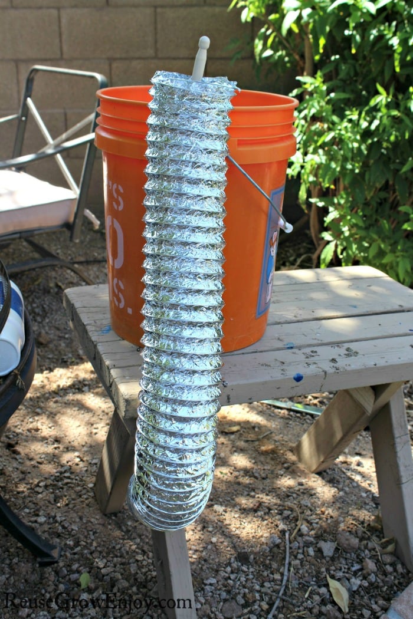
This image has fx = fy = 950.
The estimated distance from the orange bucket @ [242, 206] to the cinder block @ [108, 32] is 2.1 m.
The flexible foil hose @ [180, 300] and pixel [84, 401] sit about 1.2 m from each other.
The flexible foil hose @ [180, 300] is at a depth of 1.3 m.
